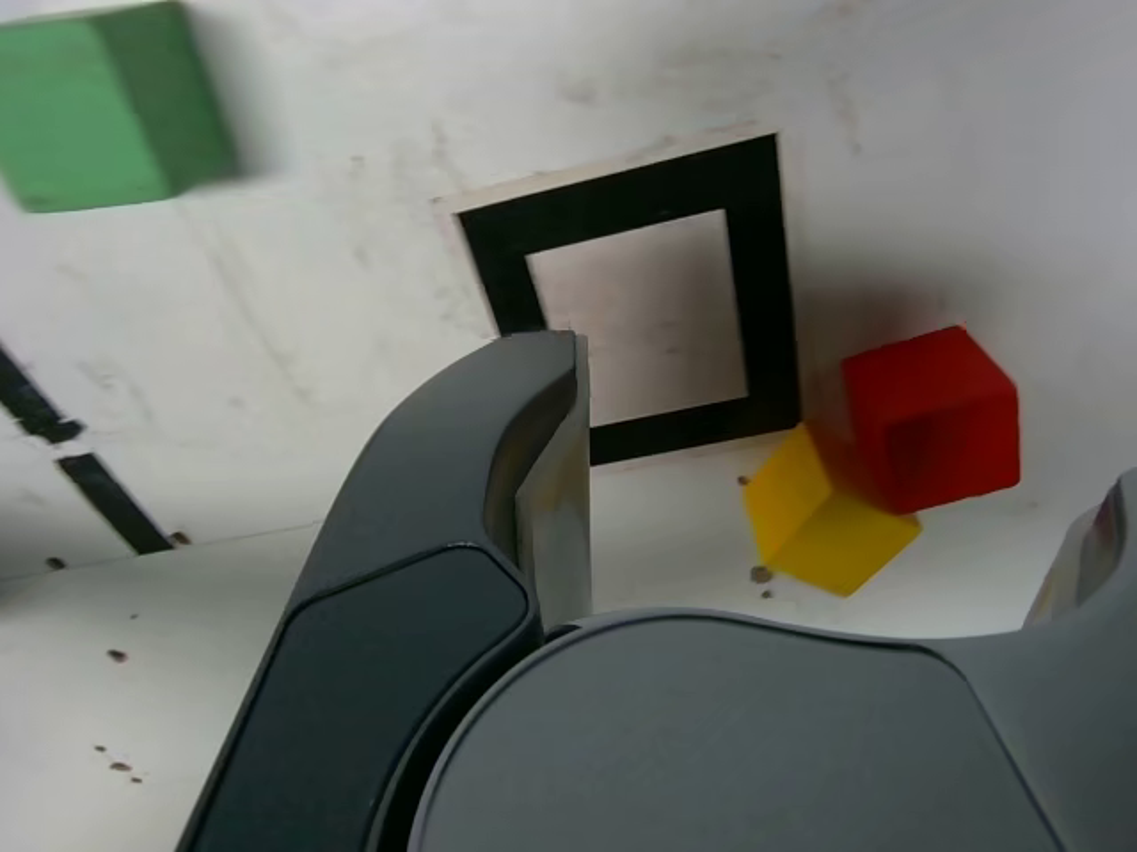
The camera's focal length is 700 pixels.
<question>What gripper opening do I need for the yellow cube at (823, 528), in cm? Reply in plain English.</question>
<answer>That'd be about 5.3 centimeters.</answer>
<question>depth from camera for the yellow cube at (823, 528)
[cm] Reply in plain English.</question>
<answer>Somewhere near 23.2 centimeters.</answer>
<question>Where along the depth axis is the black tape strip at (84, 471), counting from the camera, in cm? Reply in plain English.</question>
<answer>Around 27.3 centimeters.</answer>
